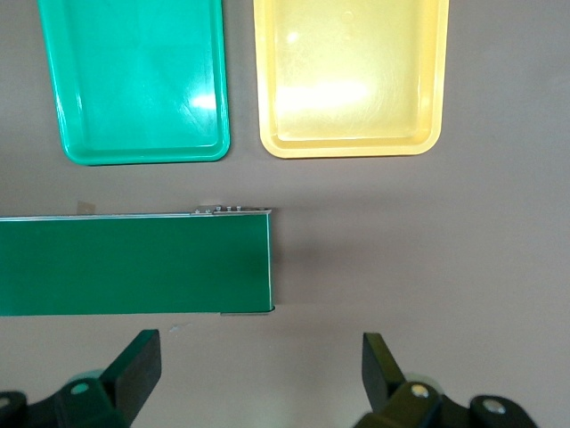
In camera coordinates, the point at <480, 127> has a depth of 0.526 m.
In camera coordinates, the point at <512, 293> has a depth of 0.585 m.
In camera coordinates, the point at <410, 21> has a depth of 0.493 m.
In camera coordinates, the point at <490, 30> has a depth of 0.496 m.
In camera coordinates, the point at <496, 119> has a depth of 0.523 m.
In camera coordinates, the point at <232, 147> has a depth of 0.536 m.
